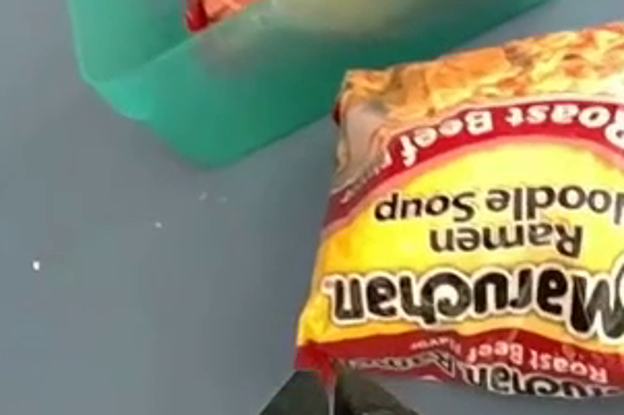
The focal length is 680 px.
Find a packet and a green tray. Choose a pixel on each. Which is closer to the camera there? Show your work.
Packet: pixel (567, 252), depth ≈ 16.0 cm
Green tray: pixel (228, 85), depth ≈ 23.2 cm
Compare the depths: 16.0 < 23.2
Answer: packet
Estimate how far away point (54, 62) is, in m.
0.348
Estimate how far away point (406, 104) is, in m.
0.200
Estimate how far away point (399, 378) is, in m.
0.213
